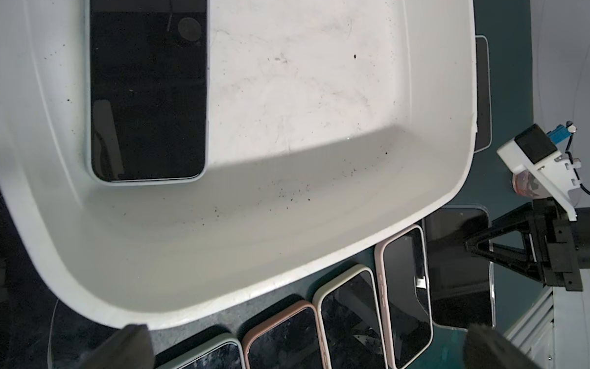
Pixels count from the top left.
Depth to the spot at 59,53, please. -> ~19.1 centimeters
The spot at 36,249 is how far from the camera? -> ~13.8 centimeters
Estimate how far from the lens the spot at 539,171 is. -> ~30.5 centimeters
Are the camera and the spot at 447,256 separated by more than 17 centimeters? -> yep
